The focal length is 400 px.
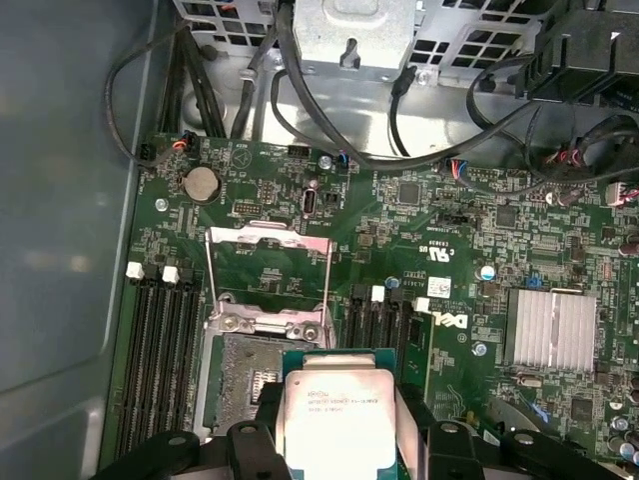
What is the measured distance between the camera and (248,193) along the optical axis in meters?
0.236

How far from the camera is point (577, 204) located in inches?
9.14

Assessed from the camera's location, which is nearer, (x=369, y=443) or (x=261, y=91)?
(x=369, y=443)

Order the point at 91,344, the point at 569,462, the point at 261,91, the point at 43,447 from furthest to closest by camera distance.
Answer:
the point at 261,91 > the point at 91,344 > the point at 43,447 > the point at 569,462

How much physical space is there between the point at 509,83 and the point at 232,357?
242 millimetres

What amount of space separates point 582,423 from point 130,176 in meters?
0.296

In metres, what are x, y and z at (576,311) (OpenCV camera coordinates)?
(0.146, 0.038, 0.220)

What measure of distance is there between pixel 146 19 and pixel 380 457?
26.1 centimetres

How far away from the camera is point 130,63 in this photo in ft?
0.707

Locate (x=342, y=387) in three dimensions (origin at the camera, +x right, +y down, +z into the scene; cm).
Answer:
(1.0, 5.5, 15.4)

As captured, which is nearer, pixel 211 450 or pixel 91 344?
pixel 211 450

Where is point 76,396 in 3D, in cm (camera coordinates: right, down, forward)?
(-12.5, 7.9, 20.3)

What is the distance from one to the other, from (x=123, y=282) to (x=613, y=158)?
0.300 m

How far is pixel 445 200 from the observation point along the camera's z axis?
23.4cm

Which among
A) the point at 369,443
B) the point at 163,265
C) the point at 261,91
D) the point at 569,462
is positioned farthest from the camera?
the point at 261,91

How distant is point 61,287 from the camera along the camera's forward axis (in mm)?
182

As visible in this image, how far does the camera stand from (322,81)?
0.253 m

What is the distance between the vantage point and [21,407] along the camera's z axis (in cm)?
16.5

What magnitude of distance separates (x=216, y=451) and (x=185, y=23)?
9.01 inches

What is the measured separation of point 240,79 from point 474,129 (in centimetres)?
15.5

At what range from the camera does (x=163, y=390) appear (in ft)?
0.745

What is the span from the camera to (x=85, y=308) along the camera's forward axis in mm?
202

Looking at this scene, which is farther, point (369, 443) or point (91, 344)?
point (91, 344)
